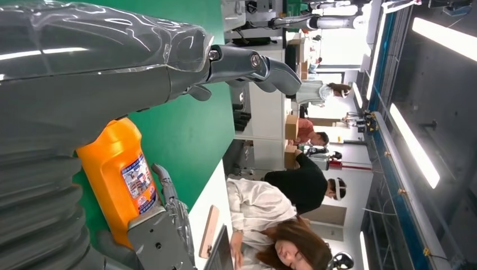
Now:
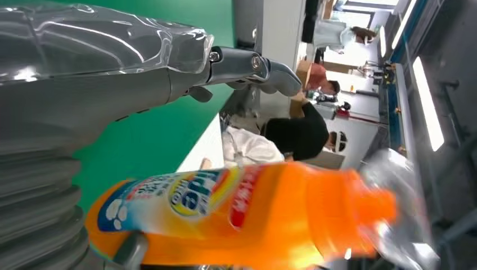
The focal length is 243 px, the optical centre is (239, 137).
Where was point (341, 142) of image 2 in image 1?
[341, 187]
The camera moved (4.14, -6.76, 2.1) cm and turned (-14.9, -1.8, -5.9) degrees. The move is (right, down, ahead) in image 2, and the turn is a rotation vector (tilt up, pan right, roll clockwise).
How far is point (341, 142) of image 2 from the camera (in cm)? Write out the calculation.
Match in image 1: (341, 187)
Lens distortion: small
Without the rotation = (341, 187) rotated by (14.9, 1.8, 5.9) degrees = (345, 134)
Parallax in y = 134 - 142 = -8 px, too small to triangulate
Estimated depth ≈ 245.7 cm
